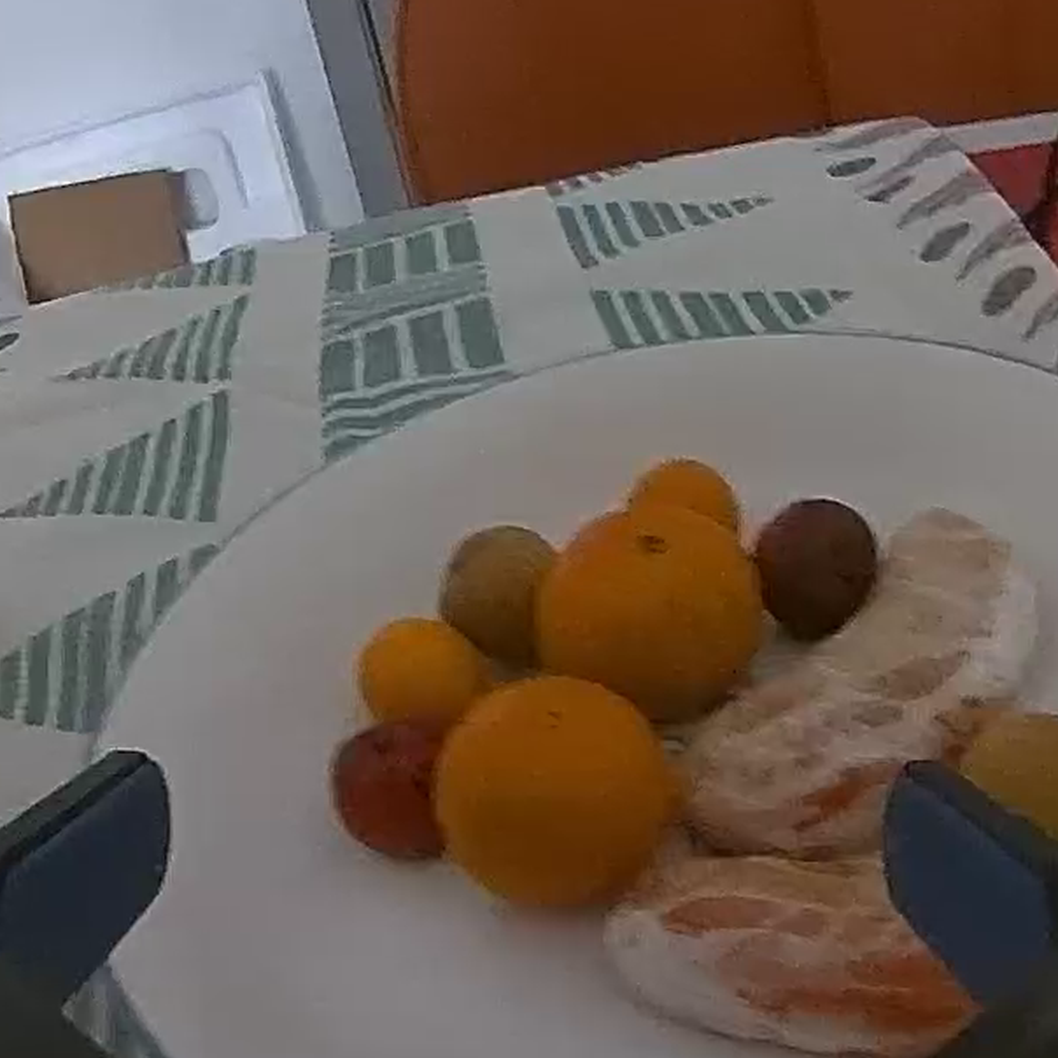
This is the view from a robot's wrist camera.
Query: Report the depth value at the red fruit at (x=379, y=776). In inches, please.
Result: Depth: 8.6 in.
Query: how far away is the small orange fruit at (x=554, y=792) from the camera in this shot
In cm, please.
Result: It's about 19.6 cm away.
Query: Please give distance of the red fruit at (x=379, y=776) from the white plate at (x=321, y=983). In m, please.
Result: Best guess: 0.040 m.
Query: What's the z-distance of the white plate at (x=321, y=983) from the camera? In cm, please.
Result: 18.9 cm from the camera.
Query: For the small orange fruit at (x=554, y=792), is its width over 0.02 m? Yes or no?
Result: yes
